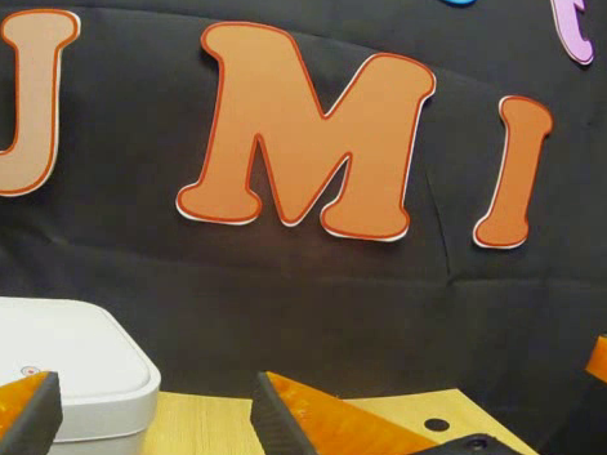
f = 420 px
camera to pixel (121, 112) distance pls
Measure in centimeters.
51.2 centimeters.
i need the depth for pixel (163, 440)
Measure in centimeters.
56.5 centimeters.
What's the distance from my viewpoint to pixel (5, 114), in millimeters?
465 millimeters.
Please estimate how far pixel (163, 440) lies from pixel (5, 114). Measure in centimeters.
64.1 centimeters.
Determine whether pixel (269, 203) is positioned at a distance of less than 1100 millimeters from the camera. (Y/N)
Y.
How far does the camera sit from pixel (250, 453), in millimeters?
588 millimeters.
